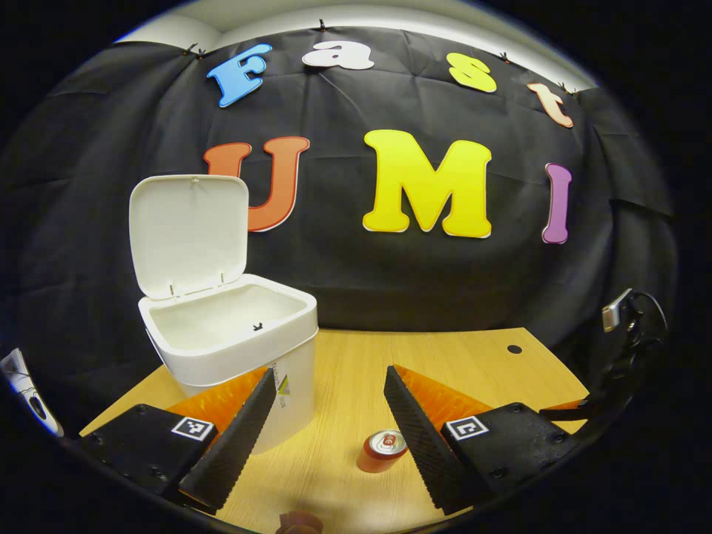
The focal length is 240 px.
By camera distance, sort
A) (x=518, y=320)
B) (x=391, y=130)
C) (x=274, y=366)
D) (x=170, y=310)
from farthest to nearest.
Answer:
(x=518, y=320) → (x=391, y=130) → (x=170, y=310) → (x=274, y=366)

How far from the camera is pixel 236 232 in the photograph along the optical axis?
1.110 ft

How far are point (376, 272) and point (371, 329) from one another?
21.1cm

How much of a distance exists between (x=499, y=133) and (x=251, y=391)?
81.8 centimetres

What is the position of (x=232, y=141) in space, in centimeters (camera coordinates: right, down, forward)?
(-33.4, -40.6, 51.0)

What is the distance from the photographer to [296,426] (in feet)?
0.980

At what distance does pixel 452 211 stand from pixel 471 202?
0.205ft

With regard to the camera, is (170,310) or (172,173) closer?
(170,310)

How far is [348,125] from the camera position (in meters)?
0.509

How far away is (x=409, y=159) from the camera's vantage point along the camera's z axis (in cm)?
50.9

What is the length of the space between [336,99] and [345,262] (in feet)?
1.706

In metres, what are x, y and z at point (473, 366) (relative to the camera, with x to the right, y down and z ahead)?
(0.311, 0.286, 0.512)

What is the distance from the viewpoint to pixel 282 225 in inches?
21.91

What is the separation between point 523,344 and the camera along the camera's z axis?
58.1cm

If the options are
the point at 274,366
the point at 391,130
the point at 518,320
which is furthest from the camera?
the point at 518,320

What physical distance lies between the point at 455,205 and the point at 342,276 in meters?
0.348

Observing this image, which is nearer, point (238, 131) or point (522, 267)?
point (238, 131)

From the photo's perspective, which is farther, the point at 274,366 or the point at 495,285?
the point at 495,285

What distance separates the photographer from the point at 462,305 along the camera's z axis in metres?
0.633

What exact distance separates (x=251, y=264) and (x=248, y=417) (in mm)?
549

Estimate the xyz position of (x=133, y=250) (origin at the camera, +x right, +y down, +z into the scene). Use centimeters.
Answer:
(-28.2, -2.8, 20.2)

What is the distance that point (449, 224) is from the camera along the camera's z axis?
541 millimetres

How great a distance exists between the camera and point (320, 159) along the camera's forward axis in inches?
20.76
